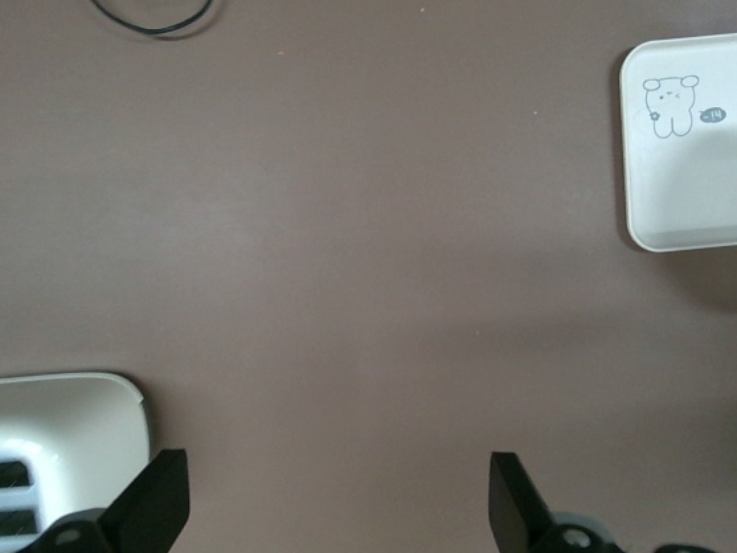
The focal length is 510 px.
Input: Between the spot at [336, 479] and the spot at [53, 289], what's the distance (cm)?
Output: about 37.6 cm
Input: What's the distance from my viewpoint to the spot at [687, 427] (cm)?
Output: about 57.5 cm
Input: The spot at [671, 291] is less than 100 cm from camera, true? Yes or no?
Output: yes
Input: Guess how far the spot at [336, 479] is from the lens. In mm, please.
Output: about 574 mm
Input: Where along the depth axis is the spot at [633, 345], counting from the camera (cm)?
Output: about 56.7 cm
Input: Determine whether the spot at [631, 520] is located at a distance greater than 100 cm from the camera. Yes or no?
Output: no
